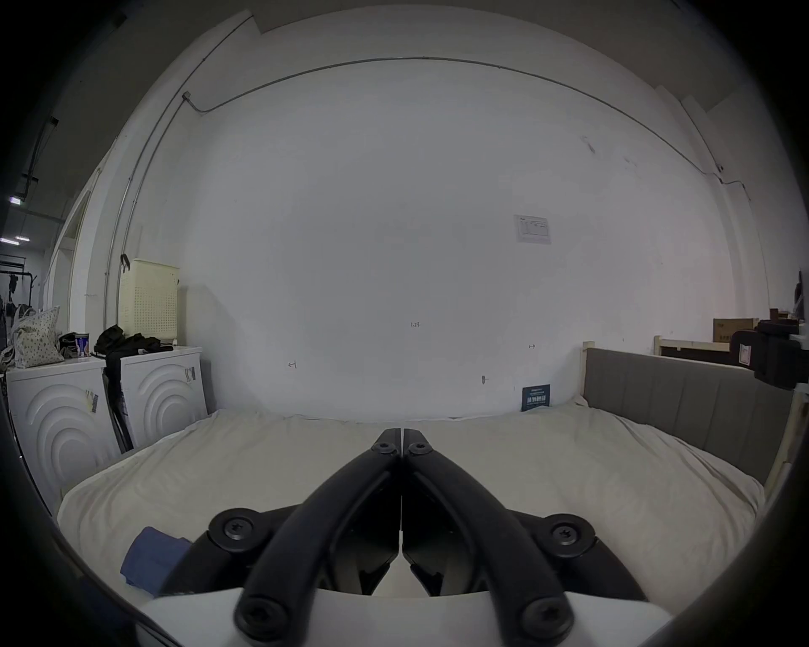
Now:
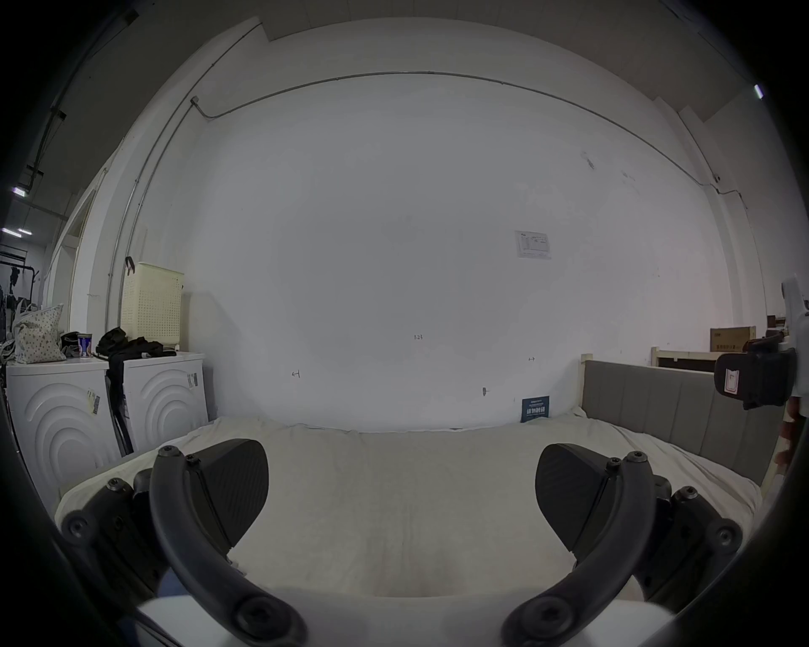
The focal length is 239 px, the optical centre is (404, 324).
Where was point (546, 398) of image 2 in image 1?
[547, 387]
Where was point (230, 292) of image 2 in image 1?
[226, 284]
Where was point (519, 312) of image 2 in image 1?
[518, 299]
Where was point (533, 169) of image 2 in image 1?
[532, 154]
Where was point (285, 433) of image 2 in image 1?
[282, 425]
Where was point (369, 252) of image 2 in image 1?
[364, 239]
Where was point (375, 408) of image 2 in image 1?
[373, 398]
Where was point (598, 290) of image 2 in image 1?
[599, 277]
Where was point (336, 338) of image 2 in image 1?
[332, 327]
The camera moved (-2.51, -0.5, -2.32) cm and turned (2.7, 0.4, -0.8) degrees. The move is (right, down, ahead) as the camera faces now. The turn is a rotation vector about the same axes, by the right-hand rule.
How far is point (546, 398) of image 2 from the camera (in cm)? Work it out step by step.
In image 1: (547, 387)
Lens distortion: too large to triangulate
Depth ≈ 113.7 cm
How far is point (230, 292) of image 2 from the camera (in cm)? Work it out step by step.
In image 1: (226, 284)
Lens distortion: too large to triangulate
Depth ≈ 119.6 cm
